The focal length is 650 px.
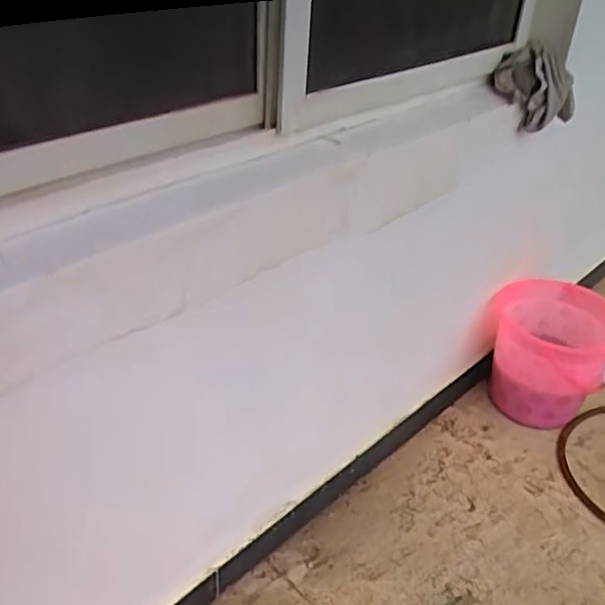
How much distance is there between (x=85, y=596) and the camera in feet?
2.977

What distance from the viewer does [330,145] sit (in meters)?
1.042

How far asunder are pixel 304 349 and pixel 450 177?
40.8 cm

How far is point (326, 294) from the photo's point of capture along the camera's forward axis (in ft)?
3.688

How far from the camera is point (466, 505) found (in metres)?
1.467

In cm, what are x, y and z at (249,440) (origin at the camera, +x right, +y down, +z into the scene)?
(-9.9, 26.0, 121.8)

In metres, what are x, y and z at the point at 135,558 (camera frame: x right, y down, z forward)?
(-0.255, 0.392, 0.988)

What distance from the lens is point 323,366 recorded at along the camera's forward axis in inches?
50.01

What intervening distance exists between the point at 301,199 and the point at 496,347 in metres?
1.022

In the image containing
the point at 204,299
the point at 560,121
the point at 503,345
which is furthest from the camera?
the point at 503,345

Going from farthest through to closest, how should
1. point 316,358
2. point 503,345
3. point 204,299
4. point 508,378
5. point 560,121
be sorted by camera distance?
point 503,345, point 508,378, point 560,121, point 316,358, point 204,299

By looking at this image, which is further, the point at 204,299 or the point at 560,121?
the point at 560,121

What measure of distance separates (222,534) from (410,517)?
44.9cm

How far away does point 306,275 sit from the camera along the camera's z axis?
105.6 cm

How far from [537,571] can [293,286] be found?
2.676ft

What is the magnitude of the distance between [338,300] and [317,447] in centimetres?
37.0

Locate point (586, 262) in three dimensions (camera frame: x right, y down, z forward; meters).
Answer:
(0.965, -0.134, 2.193)

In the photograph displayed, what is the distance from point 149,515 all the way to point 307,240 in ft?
1.603

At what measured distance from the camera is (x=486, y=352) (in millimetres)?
1764

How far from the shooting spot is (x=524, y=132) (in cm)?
139.4

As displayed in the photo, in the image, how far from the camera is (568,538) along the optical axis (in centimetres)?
142.1

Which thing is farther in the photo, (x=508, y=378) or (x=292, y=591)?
(x=508, y=378)
